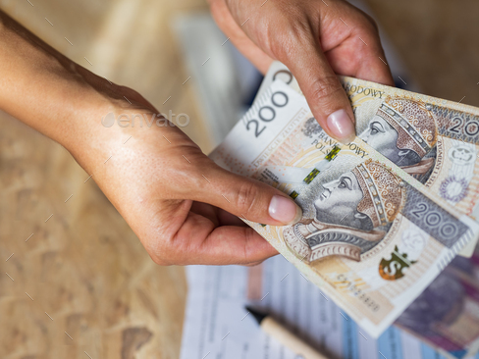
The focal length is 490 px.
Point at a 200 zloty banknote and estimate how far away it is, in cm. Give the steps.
Location: (345, 209)
Edges: (245, 115), (426, 285)
Apparent size = √((426 - 245)² + (285 - 115)²) = 248 px
Real size ≈ 12.6 cm
Depth = focal length × real size / apparent size = 490 × 12.6 / 248 = 24.9 cm
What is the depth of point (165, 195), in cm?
22.4
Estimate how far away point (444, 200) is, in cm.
24.4
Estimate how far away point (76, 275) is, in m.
0.288
